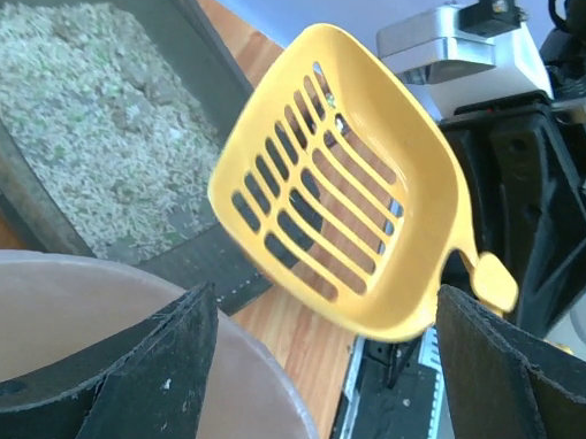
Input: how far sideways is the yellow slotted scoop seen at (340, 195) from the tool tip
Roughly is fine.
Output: right 5 mm
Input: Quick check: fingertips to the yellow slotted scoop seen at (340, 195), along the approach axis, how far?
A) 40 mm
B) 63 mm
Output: B) 63 mm
